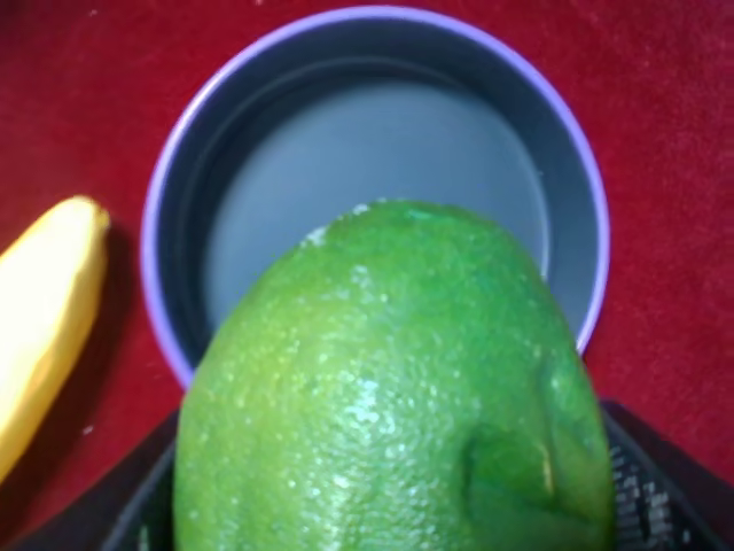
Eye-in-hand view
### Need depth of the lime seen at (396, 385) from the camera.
approx. 0.081 metres

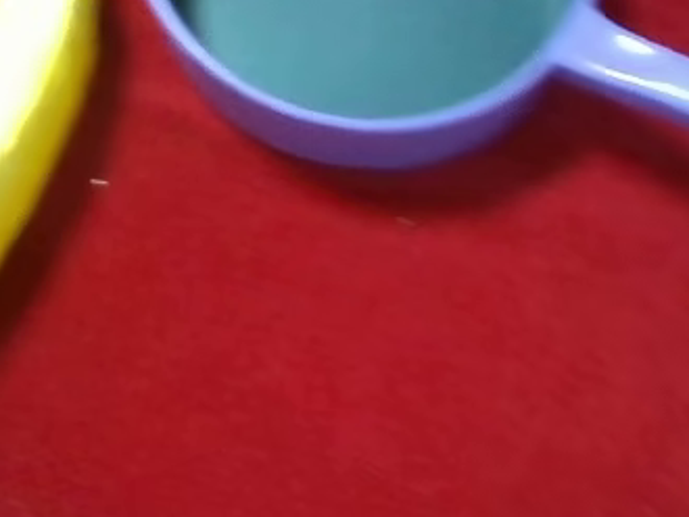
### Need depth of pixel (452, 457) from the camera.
approx. 0.379 metres

